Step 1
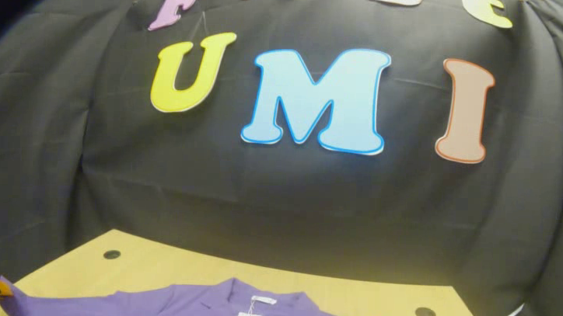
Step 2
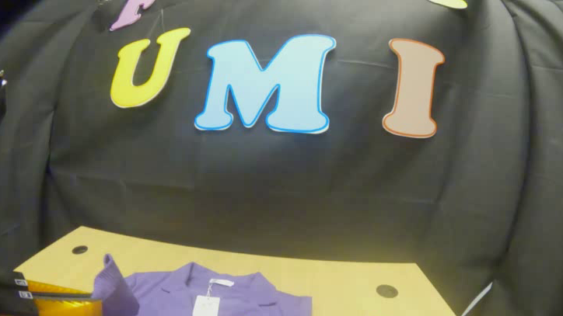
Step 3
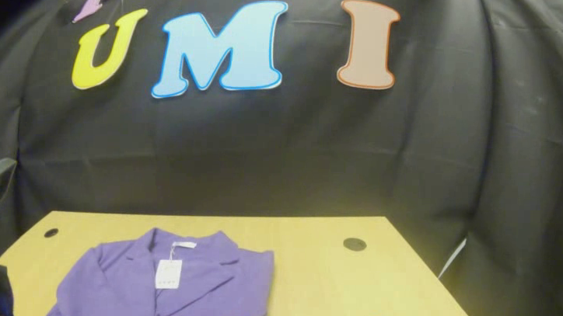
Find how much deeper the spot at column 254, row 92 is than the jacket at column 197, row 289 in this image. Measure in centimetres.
24.2 cm farther.
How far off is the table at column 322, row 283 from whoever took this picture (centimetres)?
37.0 cm.
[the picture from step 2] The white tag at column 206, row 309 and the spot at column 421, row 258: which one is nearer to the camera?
the white tag at column 206, row 309
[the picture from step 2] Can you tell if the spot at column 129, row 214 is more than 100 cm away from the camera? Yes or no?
no
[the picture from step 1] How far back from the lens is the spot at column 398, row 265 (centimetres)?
That's 52.8 cm.
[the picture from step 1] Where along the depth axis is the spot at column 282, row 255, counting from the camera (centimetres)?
Its depth is about 60.0 cm.
